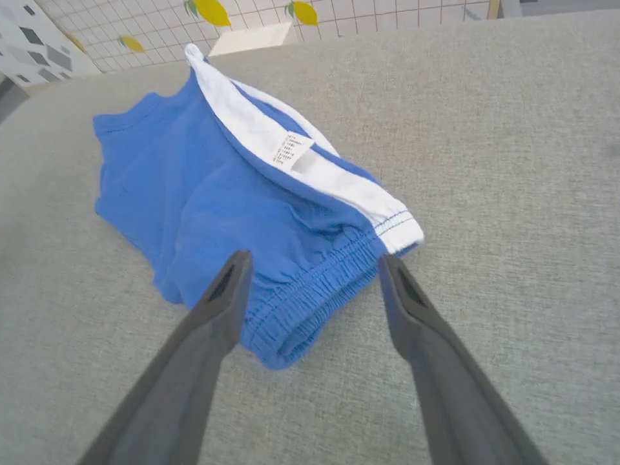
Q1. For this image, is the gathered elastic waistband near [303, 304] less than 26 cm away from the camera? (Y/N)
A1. Y.

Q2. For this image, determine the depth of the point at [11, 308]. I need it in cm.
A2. 26.3 cm.

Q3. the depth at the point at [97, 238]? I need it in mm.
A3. 266 mm.

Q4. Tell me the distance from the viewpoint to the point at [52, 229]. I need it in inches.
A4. 11.4 in.

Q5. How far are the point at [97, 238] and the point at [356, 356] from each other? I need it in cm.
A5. 23.4 cm.

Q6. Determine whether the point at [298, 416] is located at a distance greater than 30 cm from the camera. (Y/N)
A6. N.

